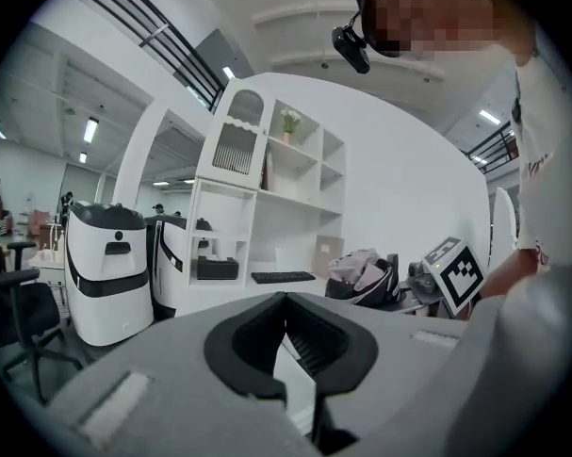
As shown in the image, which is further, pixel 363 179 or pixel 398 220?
pixel 363 179

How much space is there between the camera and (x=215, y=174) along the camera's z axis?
1.875 ft

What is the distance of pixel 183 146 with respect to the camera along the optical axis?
238.1cm

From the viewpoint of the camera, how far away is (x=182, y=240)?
1.06 m

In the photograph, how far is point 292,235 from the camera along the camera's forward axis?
4.085ft

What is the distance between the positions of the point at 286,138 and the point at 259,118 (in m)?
0.23

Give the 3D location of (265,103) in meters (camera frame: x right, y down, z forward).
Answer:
(-0.117, -0.736, 0.662)

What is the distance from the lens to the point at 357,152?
3.463 feet

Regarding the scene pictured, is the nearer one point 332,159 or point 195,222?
point 195,222

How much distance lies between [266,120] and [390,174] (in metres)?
0.94

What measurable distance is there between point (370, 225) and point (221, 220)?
1488mm

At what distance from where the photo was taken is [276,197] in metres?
0.78

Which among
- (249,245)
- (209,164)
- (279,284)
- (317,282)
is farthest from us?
(317,282)

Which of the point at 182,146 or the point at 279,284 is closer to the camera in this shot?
the point at 279,284

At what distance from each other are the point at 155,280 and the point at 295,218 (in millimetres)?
1415

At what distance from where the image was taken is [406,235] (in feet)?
2.64

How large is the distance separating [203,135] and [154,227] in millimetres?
1581

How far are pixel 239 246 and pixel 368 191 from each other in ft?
3.20

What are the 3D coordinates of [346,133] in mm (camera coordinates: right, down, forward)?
(577, -898, 1138)

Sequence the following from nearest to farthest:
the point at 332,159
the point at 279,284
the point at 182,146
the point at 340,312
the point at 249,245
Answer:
the point at 340,312, the point at 249,245, the point at 279,284, the point at 332,159, the point at 182,146

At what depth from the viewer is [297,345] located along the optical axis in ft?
0.29

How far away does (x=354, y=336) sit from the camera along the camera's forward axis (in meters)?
0.05

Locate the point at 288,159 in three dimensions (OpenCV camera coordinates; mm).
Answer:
(22, -482, 932)
